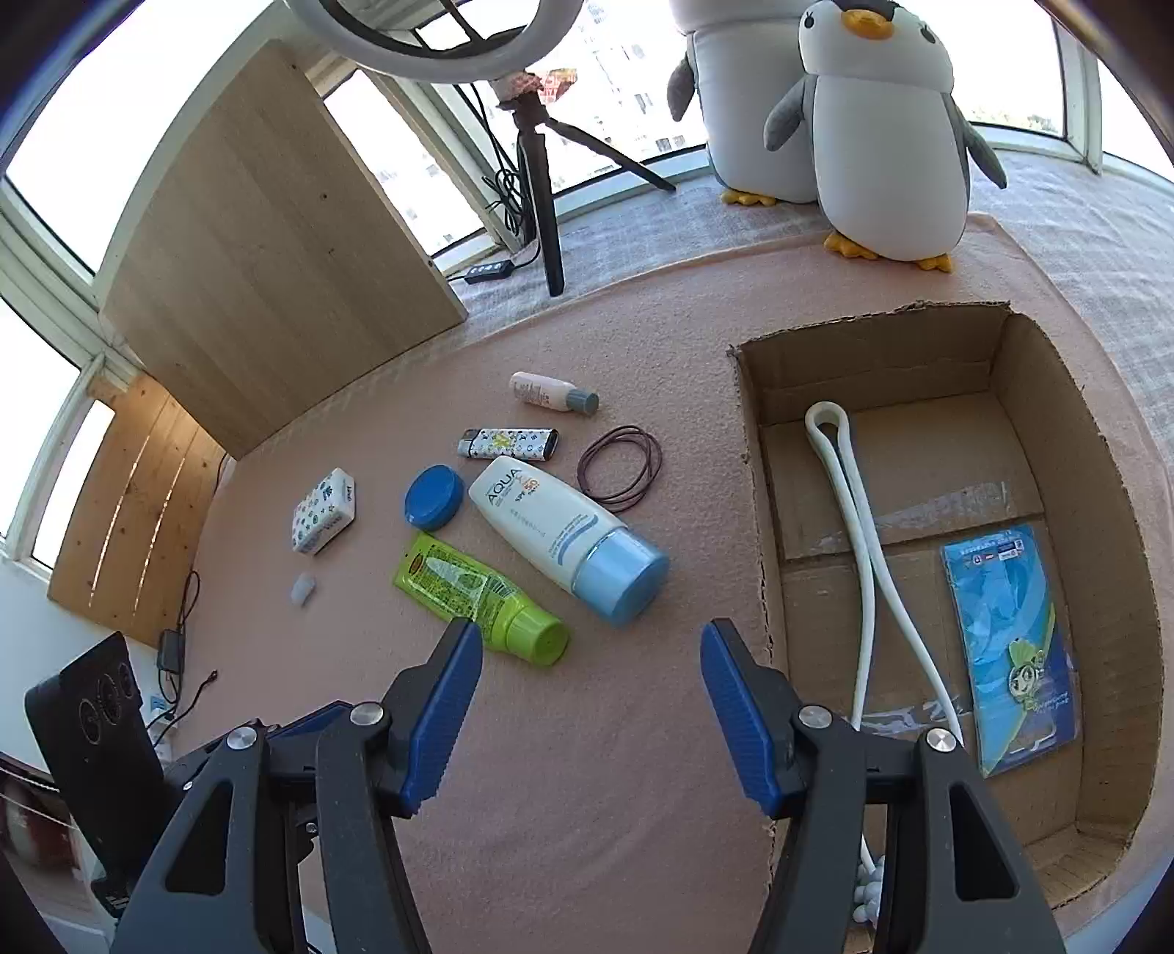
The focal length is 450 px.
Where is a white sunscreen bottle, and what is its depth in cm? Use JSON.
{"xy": [580, 544], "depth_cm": 22.5}
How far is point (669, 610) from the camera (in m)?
0.221
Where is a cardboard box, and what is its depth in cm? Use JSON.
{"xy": [976, 432], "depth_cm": 17.5}
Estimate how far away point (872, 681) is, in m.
0.161
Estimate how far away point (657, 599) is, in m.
0.227
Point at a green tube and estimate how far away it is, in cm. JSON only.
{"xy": [446, 581], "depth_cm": 27.9}
